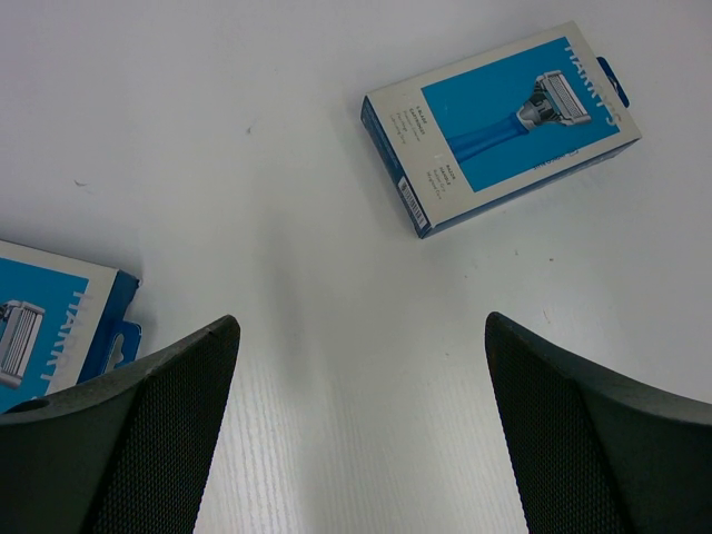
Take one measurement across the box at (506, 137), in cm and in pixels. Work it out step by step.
Physical span ≈ 11.2 cm
Endpoints: (472, 57), (529, 189)
Span in pixels = √((529 − 472)² + (189 − 57)²) = 144 px
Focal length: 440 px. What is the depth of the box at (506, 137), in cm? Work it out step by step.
Depth = focal length × physical span ÷ span in pixels = 440 × 11.2 ÷ 144 = 34.2 cm
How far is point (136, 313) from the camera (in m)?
0.306
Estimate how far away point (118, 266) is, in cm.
31.0
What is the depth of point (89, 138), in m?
0.326
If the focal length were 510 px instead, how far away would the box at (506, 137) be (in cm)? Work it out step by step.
Depth = focal length × physical span ÷ span in pixels = 510 × 11.2 ÷ 144 = 39.7 cm
